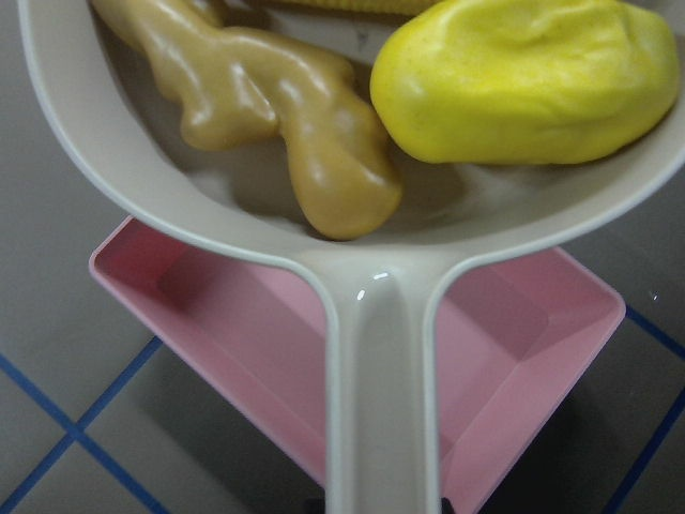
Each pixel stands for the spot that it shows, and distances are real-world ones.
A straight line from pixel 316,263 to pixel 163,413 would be thirty-seven centimetres long.
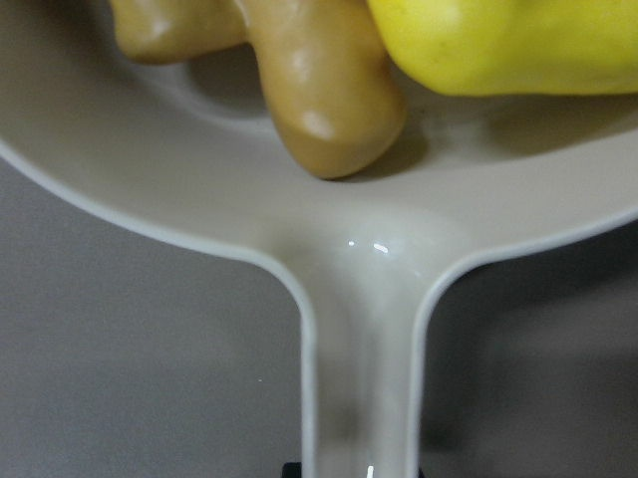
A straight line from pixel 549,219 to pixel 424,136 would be five centimetres long.
